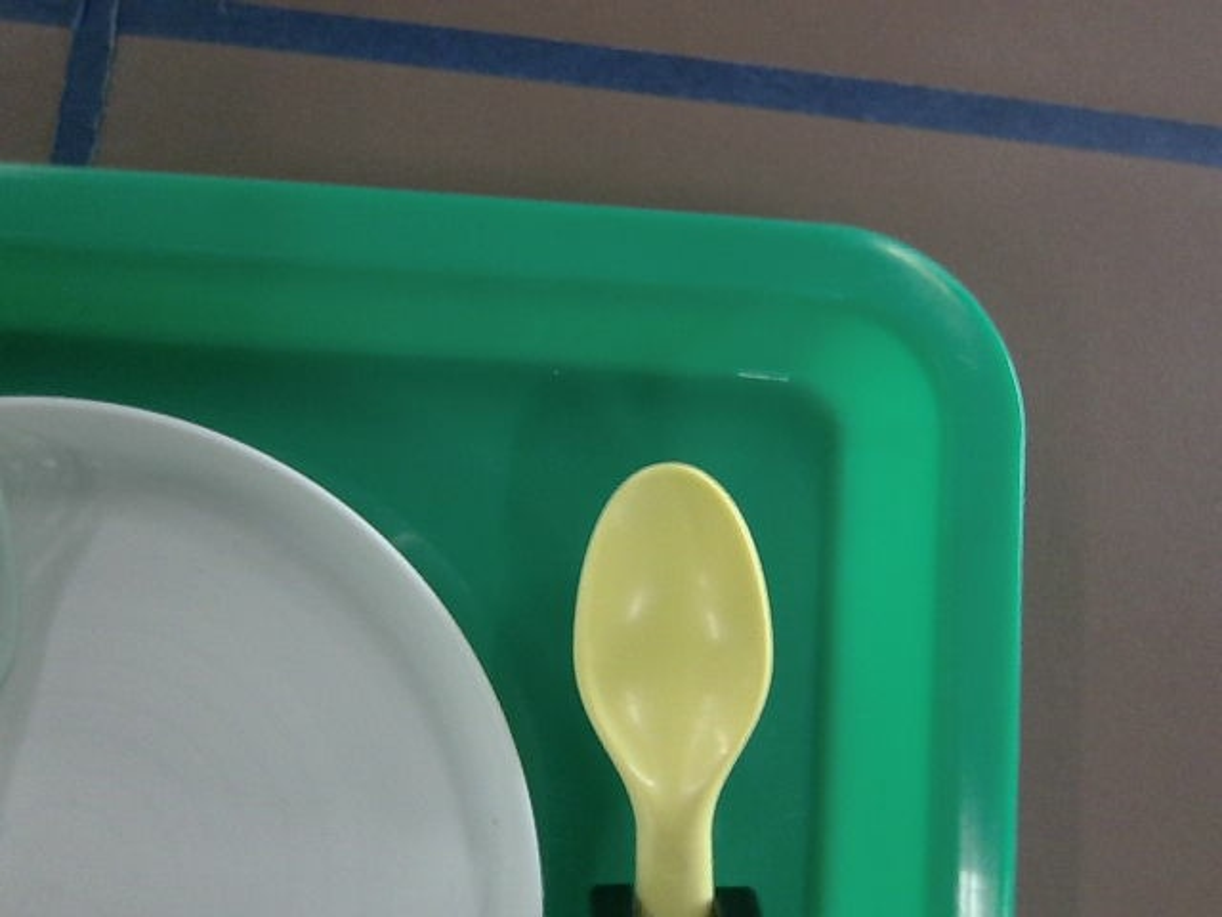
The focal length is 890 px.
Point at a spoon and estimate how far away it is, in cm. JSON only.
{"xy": [673, 631], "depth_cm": 16.4}
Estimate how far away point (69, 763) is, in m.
0.170
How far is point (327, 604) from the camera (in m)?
0.173
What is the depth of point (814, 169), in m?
0.195
